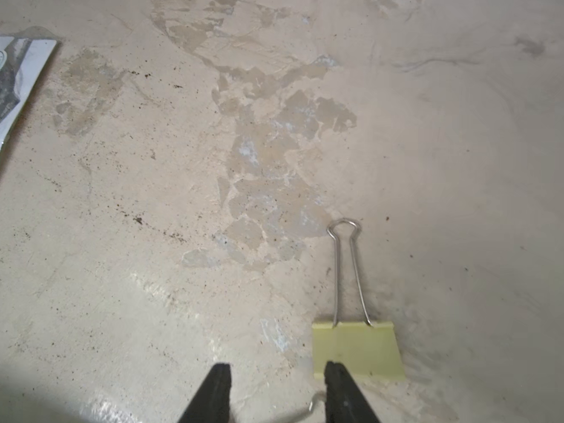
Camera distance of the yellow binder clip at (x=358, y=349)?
7.3 in
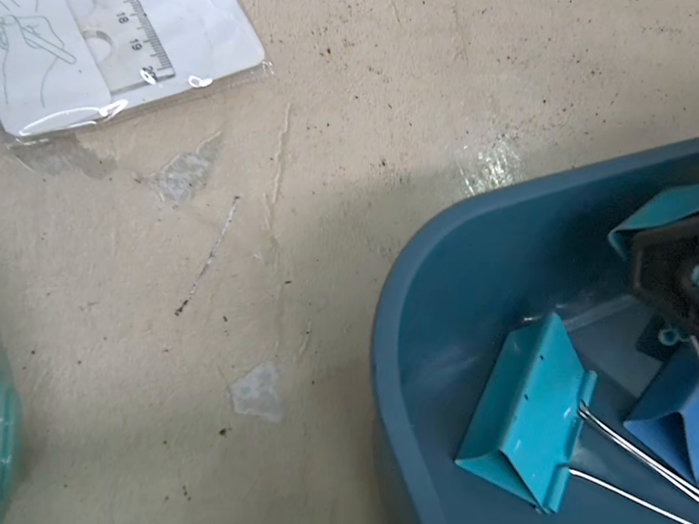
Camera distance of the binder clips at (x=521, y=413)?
6.2 in
